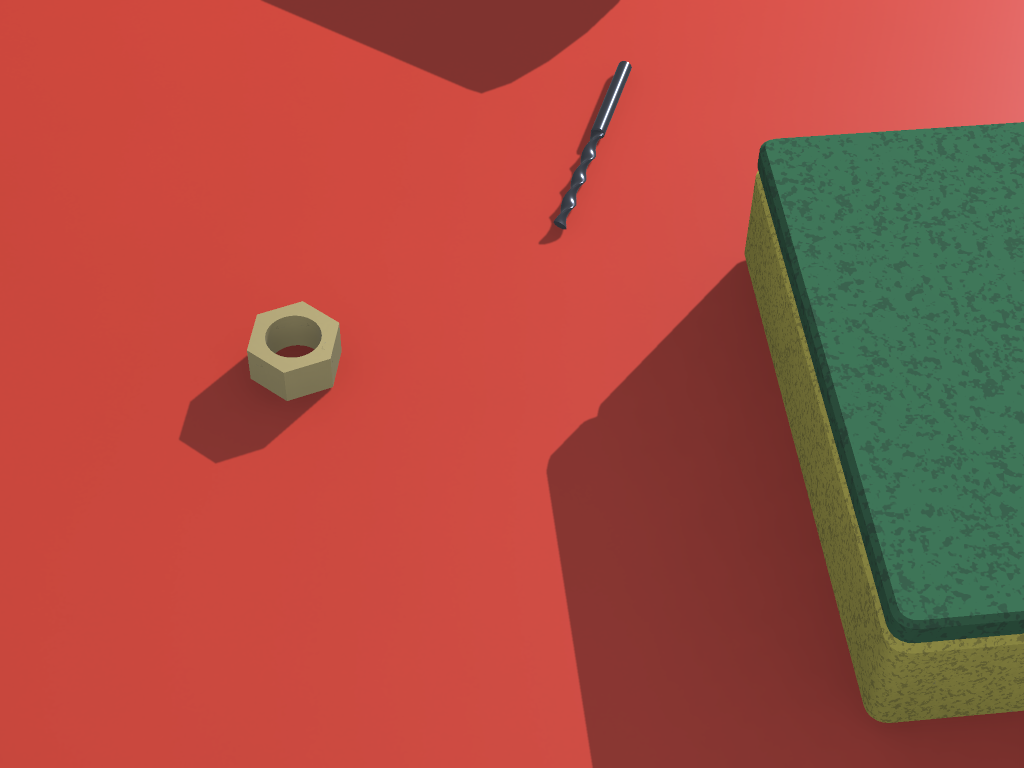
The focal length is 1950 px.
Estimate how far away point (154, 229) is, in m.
0.401
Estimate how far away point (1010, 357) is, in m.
0.339
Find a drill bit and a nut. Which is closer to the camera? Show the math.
Drill bit: pixel (594, 138), depth ≈ 41.6 cm
Nut: pixel (292, 332), depth ≈ 37.7 cm
Compare the depths: 37.7 < 41.6
Answer: nut
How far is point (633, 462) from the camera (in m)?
0.362
